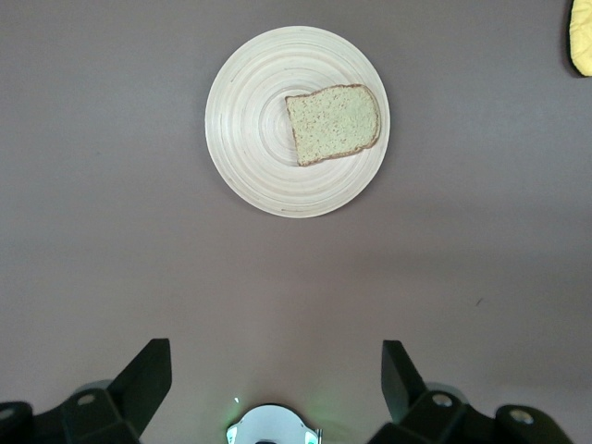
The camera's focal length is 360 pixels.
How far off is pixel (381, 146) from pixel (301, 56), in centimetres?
19.5

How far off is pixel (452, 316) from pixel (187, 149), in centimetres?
58.2

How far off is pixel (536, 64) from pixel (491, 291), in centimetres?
39.6

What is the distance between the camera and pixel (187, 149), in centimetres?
64.0

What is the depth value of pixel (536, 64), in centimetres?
58.0

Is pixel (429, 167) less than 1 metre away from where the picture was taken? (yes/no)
yes

